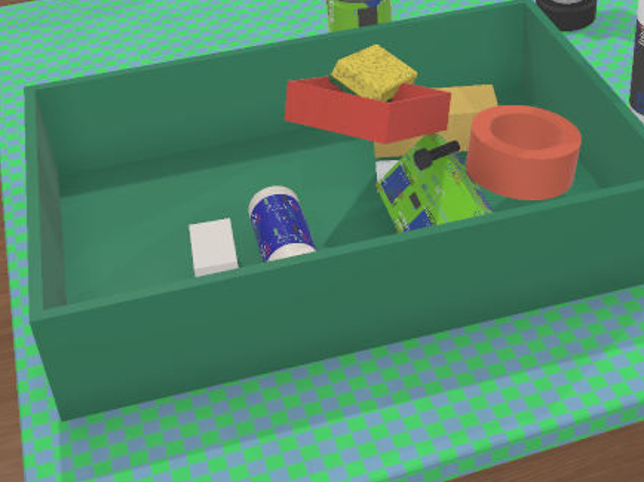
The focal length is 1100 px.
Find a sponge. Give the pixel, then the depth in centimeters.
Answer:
(371, 74), 115.4 centimeters

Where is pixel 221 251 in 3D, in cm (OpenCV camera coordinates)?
(-9.7, 1.0, 107.9)

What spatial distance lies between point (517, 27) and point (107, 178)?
1.709 ft

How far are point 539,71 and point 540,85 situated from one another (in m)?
0.016

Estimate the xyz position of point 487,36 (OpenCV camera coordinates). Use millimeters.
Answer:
(201, -248, 1312)

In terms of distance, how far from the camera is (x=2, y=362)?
204.4 cm

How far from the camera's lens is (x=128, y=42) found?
5.090 feet

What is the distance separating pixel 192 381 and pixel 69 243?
10.75 inches

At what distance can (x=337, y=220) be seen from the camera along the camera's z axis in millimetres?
1185

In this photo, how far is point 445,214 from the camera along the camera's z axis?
1.074m

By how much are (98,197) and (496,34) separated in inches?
20.03

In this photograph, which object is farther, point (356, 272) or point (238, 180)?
point (238, 180)

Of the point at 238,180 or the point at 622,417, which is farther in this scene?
the point at 238,180

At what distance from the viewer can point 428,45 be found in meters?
1.301

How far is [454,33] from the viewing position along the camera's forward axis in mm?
1300

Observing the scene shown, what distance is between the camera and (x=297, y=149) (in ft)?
4.263

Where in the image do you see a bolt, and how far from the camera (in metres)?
[432,154], 1.103 metres

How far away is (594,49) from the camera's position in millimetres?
1432
